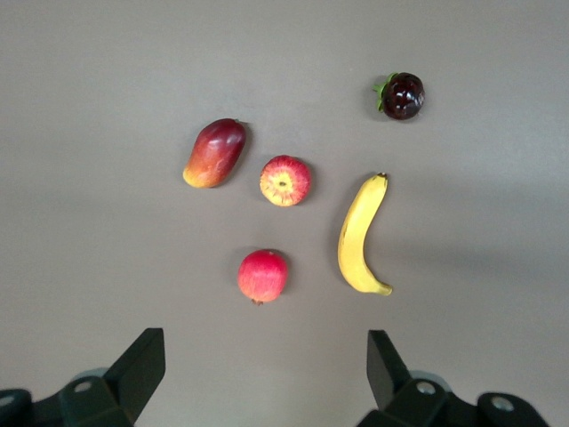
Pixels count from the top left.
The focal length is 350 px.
The apple near (285, 177) — how wide is it in reality?
[1] 7.2 cm
[2] 4.9 cm
1
Determine whether the dark fruit near (402, 93) is wider than 10 cm.
[1] No
[2] Yes
1
Which is further off, the dark fruit near (402, 93) or the yellow curved banana near (356, 273)?
[1] the yellow curved banana
[2] the dark fruit
1
the plain red round fruit near (263, 270) how wide
[1] 8.0 cm
[2] 13.7 cm
[3] 23.4 cm
1
